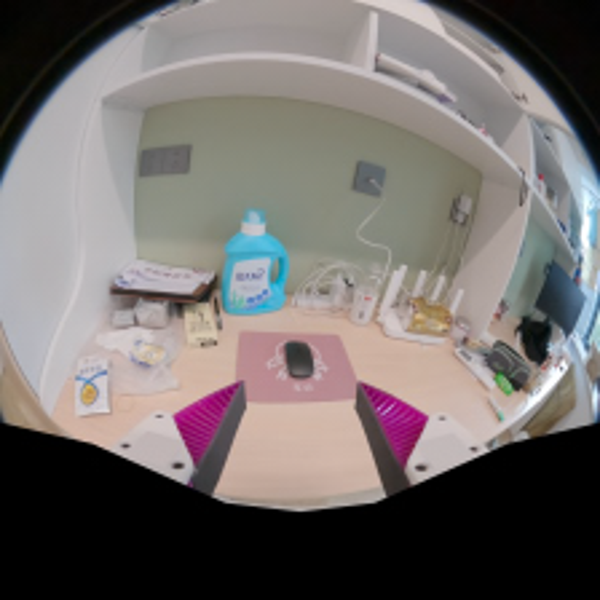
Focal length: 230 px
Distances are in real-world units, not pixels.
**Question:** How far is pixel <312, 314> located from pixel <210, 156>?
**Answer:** 0.545 meters.

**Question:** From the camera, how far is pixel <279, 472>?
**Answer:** 0.291 meters.

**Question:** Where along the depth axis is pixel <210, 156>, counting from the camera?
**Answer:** 0.518 meters.

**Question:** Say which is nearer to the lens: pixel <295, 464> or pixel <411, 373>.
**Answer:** Pixel <295, 464>.

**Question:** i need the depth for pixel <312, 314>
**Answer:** 0.689 meters.

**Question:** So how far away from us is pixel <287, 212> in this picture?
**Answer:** 0.630 meters.

